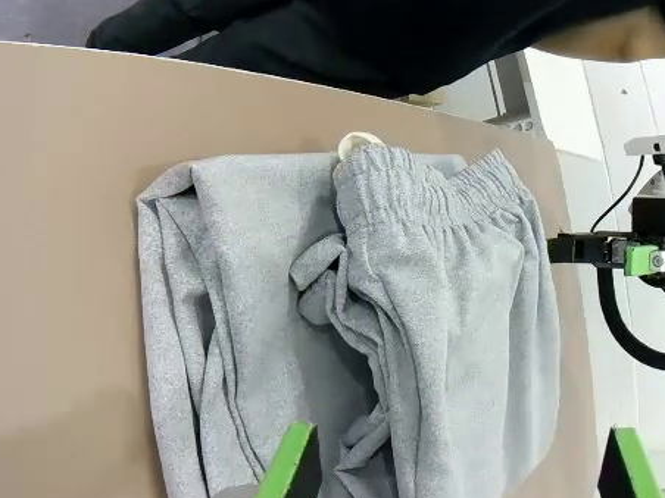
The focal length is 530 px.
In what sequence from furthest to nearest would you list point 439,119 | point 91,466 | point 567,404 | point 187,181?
point 567,404 > point 439,119 > point 187,181 > point 91,466

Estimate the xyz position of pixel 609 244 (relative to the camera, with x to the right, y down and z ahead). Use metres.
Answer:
(0.224, -0.004, 0.391)

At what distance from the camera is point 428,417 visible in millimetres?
214

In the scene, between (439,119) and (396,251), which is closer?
(396,251)

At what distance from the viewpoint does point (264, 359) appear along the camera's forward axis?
0.230 meters

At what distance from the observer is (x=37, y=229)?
170mm

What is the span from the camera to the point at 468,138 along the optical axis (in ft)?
1.567

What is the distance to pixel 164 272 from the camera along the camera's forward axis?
211mm

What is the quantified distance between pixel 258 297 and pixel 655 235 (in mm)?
374

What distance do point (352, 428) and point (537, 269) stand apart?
6.91 inches

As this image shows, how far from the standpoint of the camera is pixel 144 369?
196 mm

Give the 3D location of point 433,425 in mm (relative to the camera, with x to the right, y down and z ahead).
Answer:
(42, 74, 213)

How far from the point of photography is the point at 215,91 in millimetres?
247

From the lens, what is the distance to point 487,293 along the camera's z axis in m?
0.280

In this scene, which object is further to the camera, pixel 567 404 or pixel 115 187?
pixel 567 404

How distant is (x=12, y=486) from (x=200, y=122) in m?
0.173

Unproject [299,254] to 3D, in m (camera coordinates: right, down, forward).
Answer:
(-0.015, 0.003, 0.247)

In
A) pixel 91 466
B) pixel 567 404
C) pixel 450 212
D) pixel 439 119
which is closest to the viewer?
pixel 91 466

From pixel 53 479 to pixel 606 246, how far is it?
40.7 cm

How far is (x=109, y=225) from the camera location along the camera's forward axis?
7.65 inches

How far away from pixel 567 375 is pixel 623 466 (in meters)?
0.582

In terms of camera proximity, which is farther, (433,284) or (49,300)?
(433,284)

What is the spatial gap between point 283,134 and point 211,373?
135 millimetres
